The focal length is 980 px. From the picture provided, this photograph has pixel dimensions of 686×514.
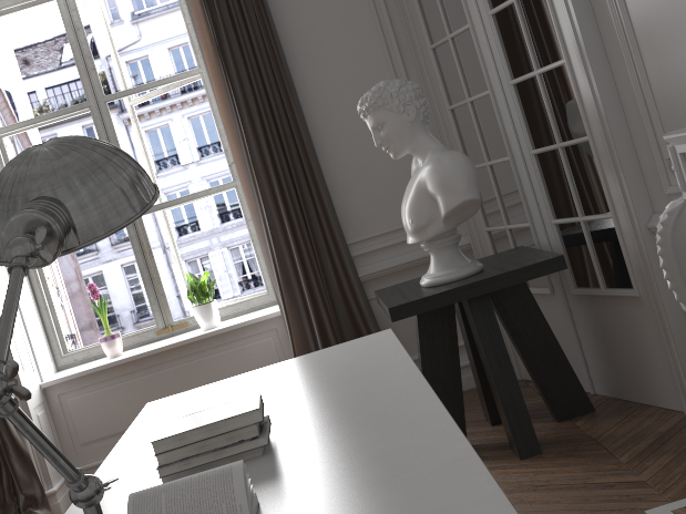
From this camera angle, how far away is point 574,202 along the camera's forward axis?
14.0 feet

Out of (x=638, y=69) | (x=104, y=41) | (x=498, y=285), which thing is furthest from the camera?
(x=104, y=41)

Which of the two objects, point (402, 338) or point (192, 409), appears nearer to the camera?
point (192, 409)

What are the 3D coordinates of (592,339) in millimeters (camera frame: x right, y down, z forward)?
(1137, 374, 4533)

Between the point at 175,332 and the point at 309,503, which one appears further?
the point at 175,332

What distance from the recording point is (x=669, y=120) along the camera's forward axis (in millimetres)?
3624

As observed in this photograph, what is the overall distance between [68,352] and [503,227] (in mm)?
2933

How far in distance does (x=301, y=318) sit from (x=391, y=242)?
652 millimetres

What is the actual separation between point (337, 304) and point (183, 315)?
3932mm

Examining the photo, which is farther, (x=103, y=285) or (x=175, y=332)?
(x=103, y=285)

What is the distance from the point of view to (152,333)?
19.9ft

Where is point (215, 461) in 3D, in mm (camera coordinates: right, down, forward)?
(-287, 459, 2224)

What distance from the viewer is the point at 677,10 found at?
3395 mm

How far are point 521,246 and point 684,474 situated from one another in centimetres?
157

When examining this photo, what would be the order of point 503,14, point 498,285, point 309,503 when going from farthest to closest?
point 503,14 > point 498,285 > point 309,503

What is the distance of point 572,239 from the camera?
14.5 ft

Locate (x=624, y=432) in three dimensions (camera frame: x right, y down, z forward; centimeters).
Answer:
(113, 70, 402)

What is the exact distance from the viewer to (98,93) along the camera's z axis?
5963 millimetres

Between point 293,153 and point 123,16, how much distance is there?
168 inches

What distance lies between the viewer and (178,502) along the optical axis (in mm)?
1796

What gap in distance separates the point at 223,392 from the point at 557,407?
1799mm

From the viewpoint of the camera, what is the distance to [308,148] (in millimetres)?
5304

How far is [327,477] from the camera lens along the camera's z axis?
1.92 meters
